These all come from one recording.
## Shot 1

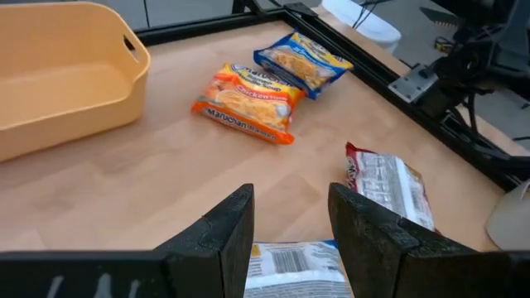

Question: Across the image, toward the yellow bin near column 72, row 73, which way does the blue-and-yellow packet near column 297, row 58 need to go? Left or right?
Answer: left

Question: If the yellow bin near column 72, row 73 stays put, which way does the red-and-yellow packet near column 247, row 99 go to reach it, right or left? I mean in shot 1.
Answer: left

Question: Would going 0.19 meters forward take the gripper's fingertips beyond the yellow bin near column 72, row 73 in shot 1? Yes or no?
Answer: No

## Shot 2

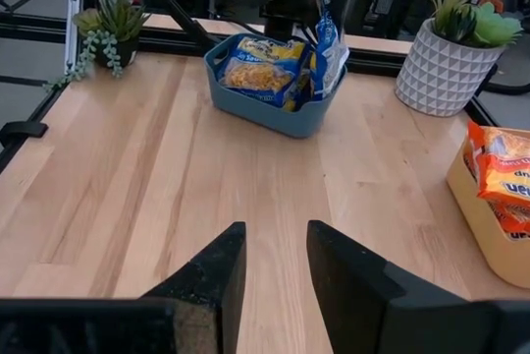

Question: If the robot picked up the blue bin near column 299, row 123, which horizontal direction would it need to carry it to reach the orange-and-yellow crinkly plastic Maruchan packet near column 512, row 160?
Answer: right

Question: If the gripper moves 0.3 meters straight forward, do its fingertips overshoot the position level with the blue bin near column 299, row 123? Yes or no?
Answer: No

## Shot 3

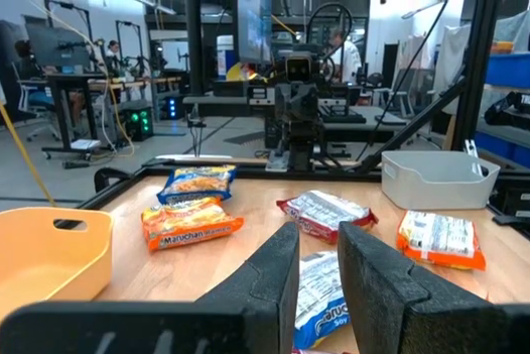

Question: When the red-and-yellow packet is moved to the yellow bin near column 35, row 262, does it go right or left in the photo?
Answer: left

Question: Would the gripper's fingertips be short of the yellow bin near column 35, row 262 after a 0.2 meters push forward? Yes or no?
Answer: Yes

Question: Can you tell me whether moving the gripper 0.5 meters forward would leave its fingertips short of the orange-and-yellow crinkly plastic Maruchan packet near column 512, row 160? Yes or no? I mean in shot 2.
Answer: No

